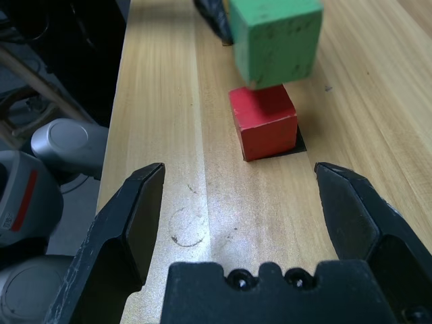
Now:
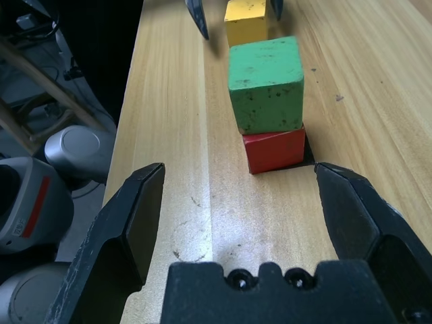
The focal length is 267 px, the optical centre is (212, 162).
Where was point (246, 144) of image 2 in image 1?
[242, 131]
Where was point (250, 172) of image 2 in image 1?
[245, 159]
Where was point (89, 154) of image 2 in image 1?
[78, 147]
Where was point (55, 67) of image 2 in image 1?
[36, 59]
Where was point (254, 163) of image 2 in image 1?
[249, 150]
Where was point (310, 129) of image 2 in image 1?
[301, 117]
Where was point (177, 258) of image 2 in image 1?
[176, 244]
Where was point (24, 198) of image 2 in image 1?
[13, 191]
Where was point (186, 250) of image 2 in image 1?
[184, 235]
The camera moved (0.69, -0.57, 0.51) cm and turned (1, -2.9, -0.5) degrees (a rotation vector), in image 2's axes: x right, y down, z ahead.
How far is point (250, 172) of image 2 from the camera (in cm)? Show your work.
Same point in image 1: (245, 159)
Lens distortion: small
Corrected for the turn = (245, 159) rotated by (-1, 2.9, 0.5) degrees = (259, 164)
Parallax in x = 259 - 250 = 9 px, too small to triangulate
Depth ≈ 19.9 cm
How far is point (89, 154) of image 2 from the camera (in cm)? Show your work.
Same point in image 1: (78, 147)
Lens distortion: small
Corrected for the turn = (78, 147) rotated by (-1, 2.9, 0.5) degrees = (95, 151)
Parallax in x = 95 - 89 = 6 px, too small to triangulate
Depth ≈ 43.7 cm
